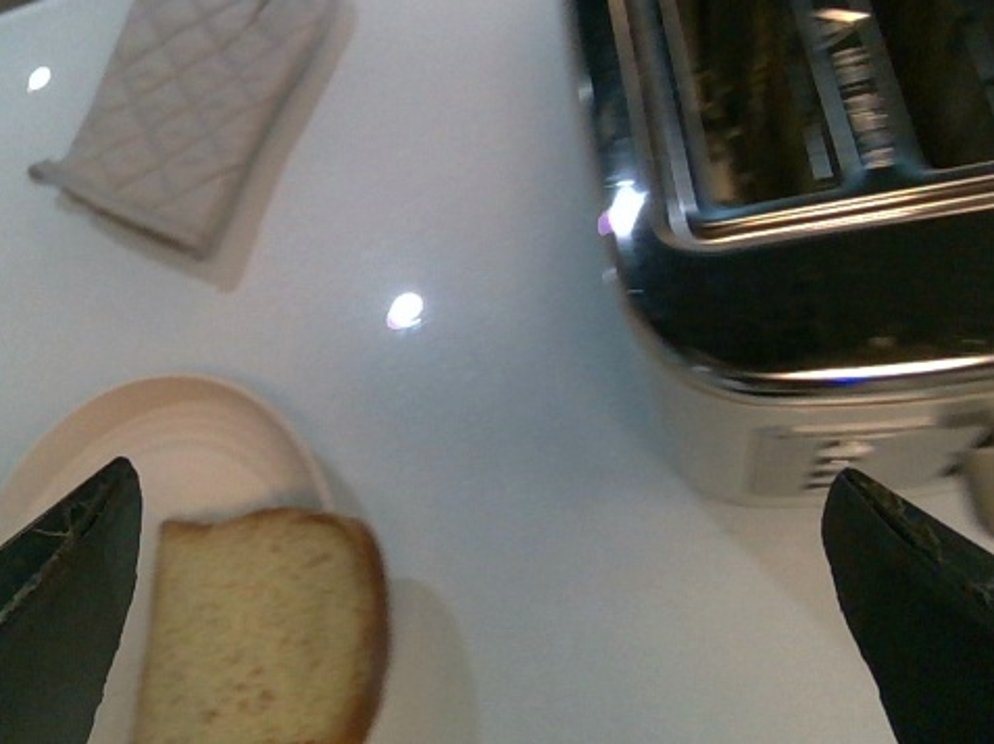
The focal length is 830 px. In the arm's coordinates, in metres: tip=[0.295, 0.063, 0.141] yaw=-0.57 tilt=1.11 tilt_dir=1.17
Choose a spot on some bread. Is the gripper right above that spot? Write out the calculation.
Bread: at (257, 632)
Going straight down, the gripper lands at: (666, 729)
Error right in the image ≈ -0.165 m
Error up in the image ≈ 0.037 m
Image right, in the arm's axes = (cos(yaw), sin(yaw)) = (cos(-0.57), sin(-0.57)) = (0.842, -0.540)
Image up, in the arm's axes = (-sin(yaw), cos(yaw)) = (0.540, 0.842)
Move = error right × image right + error up × image up = -0.165 × (0.842, -0.540) + 0.037 × (0.540, 0.842) = (-0.119, 0.120) m
New position = tip + move = (0.295, 0.063) + (-0.119, 0.120) = (0.176, 0.183) m
Length of the move = √((-0.119)² + 0.120²) = 0.169 m
Lined up (within 0.02 m)? 0.169 ≥ 0.02, so no
